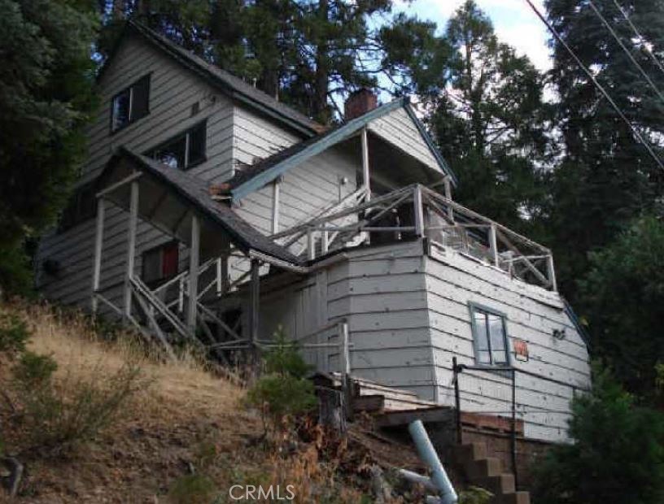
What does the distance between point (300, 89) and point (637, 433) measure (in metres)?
25.0

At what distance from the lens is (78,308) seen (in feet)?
53.1

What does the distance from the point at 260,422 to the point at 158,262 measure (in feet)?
34.2

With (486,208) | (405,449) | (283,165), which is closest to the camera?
(405,449)

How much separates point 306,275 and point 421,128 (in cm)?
771

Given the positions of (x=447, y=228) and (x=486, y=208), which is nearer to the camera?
(x=447, y=228)

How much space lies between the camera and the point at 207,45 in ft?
94.0

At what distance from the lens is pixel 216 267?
1658 centimetres

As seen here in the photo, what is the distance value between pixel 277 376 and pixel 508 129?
80.4ft

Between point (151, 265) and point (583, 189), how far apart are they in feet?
45.0

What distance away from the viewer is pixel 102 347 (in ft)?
37.3

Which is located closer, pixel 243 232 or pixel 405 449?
pixel 405 449

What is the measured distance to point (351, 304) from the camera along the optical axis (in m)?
13.0

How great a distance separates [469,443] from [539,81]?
22.5 m

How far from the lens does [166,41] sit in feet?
67.1

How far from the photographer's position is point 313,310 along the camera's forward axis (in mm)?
13477

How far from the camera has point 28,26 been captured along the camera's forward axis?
28.9 ft

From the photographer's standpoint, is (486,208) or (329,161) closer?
(329,161)

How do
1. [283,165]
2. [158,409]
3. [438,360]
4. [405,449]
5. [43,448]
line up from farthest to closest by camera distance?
[283,165]
[438,360]
[405,449]
[158,409]
[43,448]

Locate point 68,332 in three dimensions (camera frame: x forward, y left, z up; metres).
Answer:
(12.02, 3.97, -1.21)

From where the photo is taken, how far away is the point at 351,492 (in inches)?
296

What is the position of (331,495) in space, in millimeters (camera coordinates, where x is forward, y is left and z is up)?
(7074, 4, -2165)

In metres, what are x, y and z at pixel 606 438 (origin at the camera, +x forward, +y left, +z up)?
(9.39, -3.24, -2.20)
